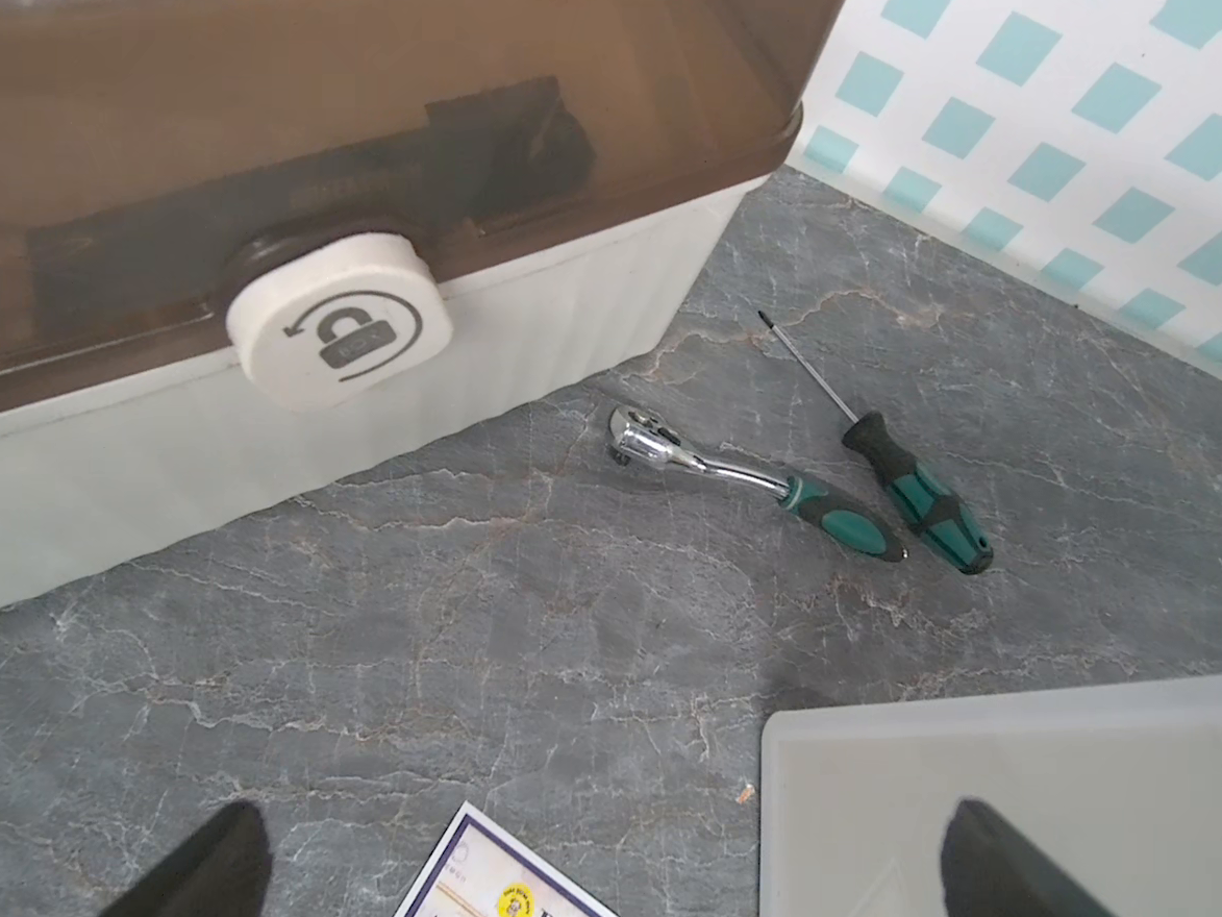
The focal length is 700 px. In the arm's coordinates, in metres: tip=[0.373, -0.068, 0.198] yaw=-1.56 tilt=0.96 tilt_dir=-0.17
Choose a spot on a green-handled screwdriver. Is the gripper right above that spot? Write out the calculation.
Green-handled screwdriver: at (932, 506)
Where the gripper would land: (476, 830)
Error right in the image: about 0.205 m
Error up in the image: about 0.128 m
Image right, in the arm's axes = (cos(yaw), sin(yaw)) = (cos(-1.56), sin(-1.56)) = (0.011, -1.000)
Image up, in the arm's axes = (-sin(yaw), cos(yaw)) = (1.000, 0.011)
Move = error right * image right + error up * image up = 0.205 * (0.011, -1.000) + 0.128 * (1.000, 0.011) = (0.130, -0.204) m
Goal = tip + move = (0.373, -0.068) + (0.130, -0.204) = (0.503, -0.272) m
Distance to move = sqrt(0.130^2 + (-0.204)^2) = 0.242 m
Lined up (within 0.02 m)? 0.242 >= 0.02, so no
